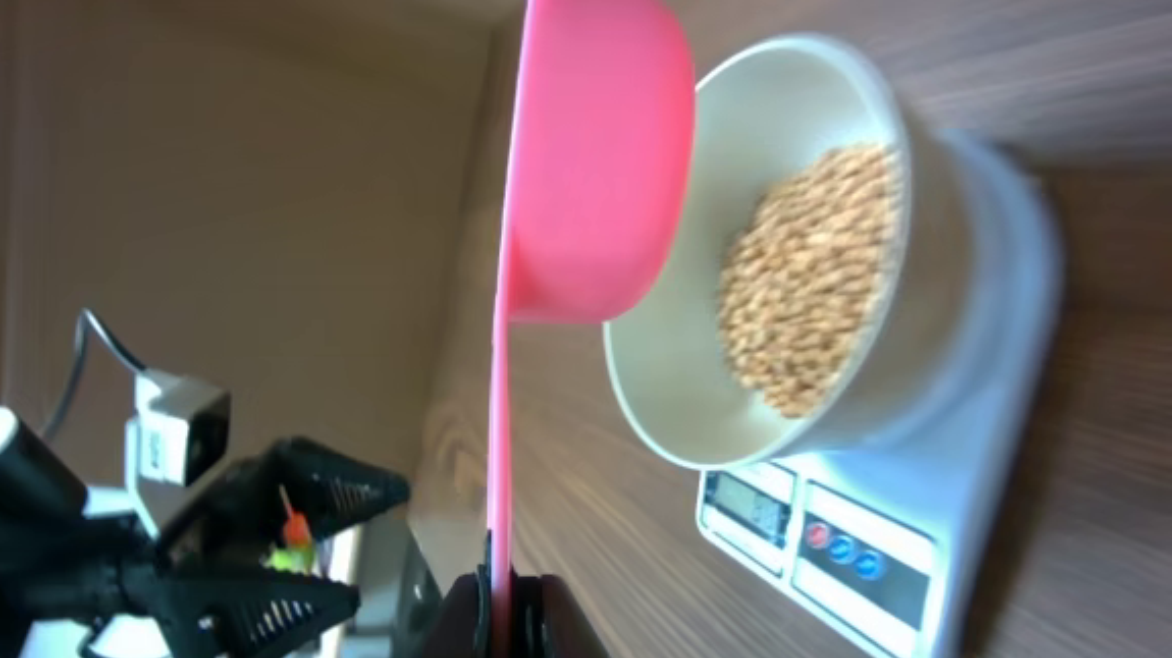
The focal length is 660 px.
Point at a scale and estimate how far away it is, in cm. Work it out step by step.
Position in the image: (857, 526)
Edges: (804, 605), (1057, 248)
Size in pixels = √((1057 − 804)² + (605 − 248)²) = 438 px
Real size ≈ 18.0 cm
Depth = focal length × real size / size in pixels = 660 × 18.0 / 438 = 27.1 cm
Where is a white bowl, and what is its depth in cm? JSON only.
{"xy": [793, 100], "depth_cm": 26.8}
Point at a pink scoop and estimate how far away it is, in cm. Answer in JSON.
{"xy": [604, 88], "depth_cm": 10.7}
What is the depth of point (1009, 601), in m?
0.239
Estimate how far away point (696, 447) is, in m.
0.278
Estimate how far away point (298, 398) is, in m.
1.023
